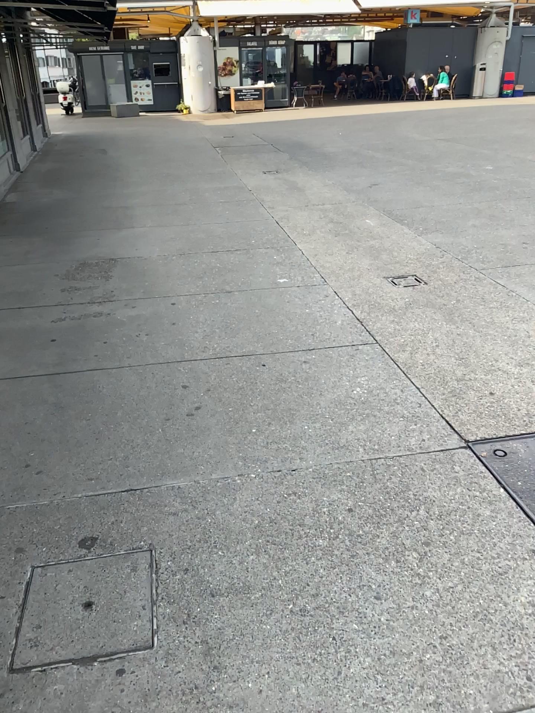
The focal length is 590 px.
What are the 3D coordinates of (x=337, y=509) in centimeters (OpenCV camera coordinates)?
(27, 62, 227)

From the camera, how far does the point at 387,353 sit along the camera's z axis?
3518 mm

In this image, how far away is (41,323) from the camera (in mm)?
4055

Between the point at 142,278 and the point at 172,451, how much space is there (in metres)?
2.51

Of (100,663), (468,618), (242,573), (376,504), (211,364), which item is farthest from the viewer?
(211,364)

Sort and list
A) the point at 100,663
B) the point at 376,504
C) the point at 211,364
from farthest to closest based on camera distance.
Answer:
the point at 211,364 > the point at 376,504 > the point at 100,663

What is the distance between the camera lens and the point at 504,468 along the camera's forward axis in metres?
2.46

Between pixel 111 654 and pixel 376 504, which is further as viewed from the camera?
pixel 376 504

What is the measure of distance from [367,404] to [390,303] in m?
1.46

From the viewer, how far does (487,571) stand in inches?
77.6

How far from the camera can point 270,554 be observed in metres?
2.06

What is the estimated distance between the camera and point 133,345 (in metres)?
3.68

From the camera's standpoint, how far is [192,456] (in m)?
2.60

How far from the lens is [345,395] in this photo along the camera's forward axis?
3068 millimetres

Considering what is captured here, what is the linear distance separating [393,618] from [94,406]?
181 cm

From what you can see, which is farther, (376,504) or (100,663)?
(376,504)

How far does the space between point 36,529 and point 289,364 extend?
5.45ft

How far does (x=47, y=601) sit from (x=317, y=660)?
87 centimetres

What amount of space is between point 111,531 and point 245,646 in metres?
0.70

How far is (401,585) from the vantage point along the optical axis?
193 cm

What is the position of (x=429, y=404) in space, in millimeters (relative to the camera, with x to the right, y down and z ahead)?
(814, 276, 2971)

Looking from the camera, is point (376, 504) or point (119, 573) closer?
point (119, 573)

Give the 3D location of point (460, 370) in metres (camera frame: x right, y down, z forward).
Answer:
(1.08, 0.12, 3.31)
